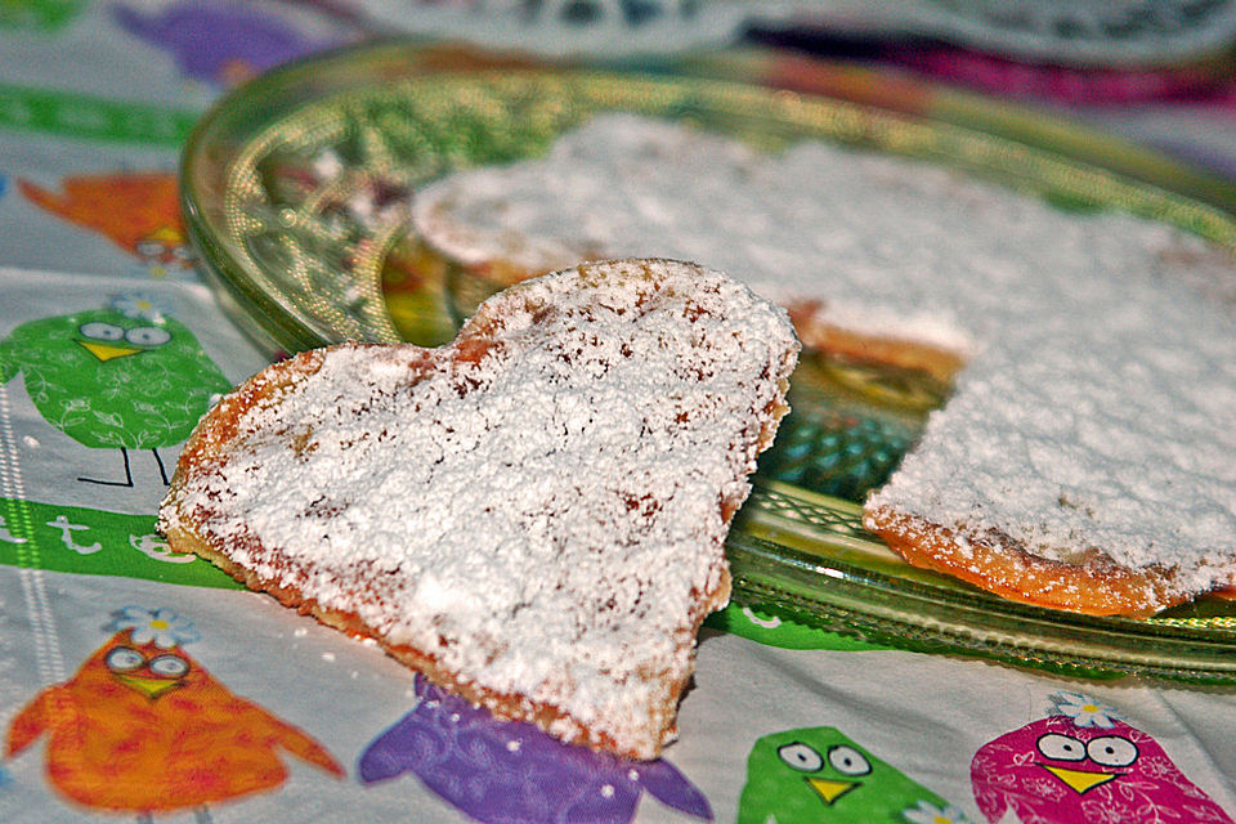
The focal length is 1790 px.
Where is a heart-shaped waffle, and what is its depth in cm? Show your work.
Location: (510, 492)
Endpoints: (170, 538), (773, 435)
Apparent size = √((773 - 170)² + (538 - 435)²) = 612 px
Physical size ≈ 11.0 cm
Depth = focal length · physical size / apparent size = 1790 · 11.0 / 612 = 32.2 cm
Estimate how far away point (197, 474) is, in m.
0.328
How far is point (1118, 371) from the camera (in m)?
0.419
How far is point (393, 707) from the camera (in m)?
0.307
